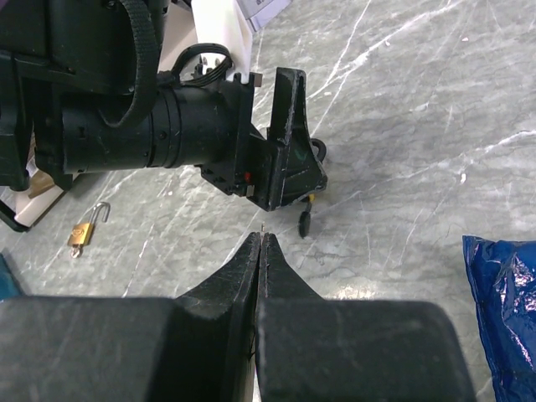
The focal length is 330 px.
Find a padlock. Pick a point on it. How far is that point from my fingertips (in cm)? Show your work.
Where the fingertips would meet: at (262, 240), depth ≈ 14.9 cm
Padlock: at (82, 230), depth ≈ 46.7 cm
Forward = object depth - fingertip depth = 46.7 - 14.9 = 31.8 cm
Right of the fingertips ≈ -26.9 cm
Down from the fingertips ≈ 2.6 cm
Distance = √(forward² + right² + down²) = √(31.8² + (-26.9)² + 2.6²) = 41.7 cm
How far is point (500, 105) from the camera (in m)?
0.27
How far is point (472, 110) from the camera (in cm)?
28.3
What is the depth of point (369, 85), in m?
0.35
